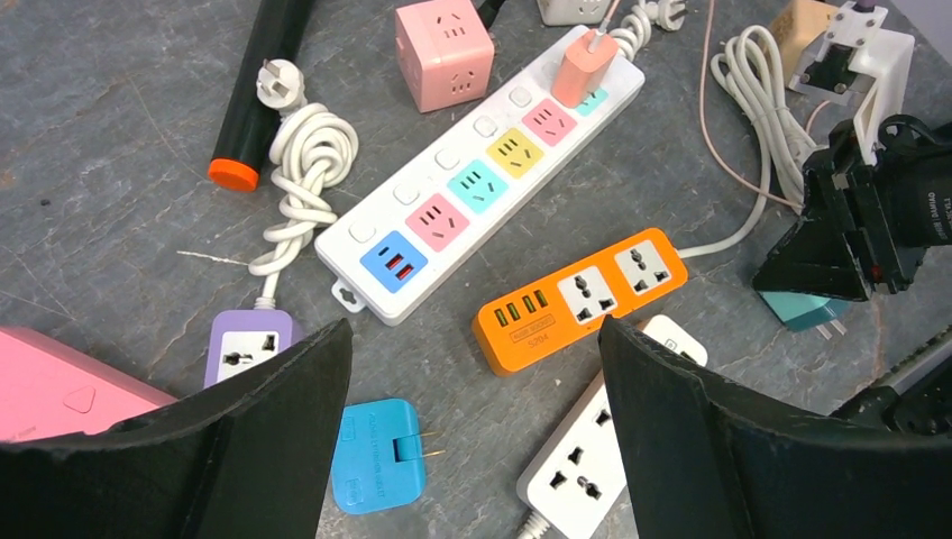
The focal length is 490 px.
Q: After exchanging the two side halves of this picture, would the left half contain the white plug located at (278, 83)?
A: No
Q: If the white plug is going to bump into the pink socket cube located at (445, 44) by moving sideways, it has to move which way in the picture, right or left?
A: Right
